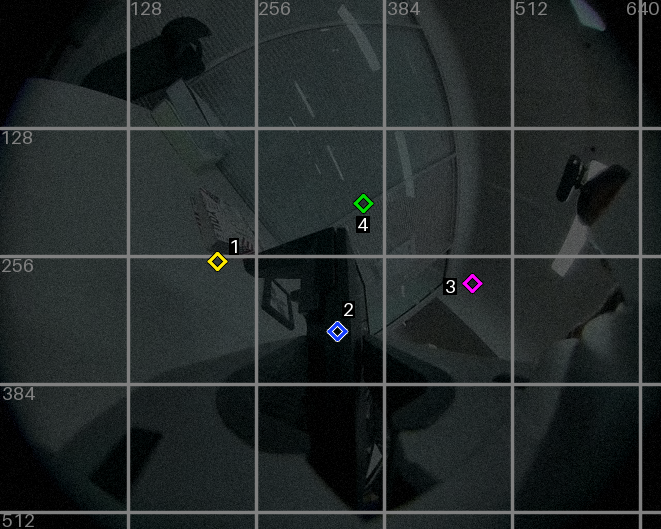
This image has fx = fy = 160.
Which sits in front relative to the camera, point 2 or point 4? Point 2
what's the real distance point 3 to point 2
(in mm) 3311 millimetres
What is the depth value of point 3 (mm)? 2238 millimetres
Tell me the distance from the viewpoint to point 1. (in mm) 279 millimetres
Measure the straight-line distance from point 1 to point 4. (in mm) 891 millimetres
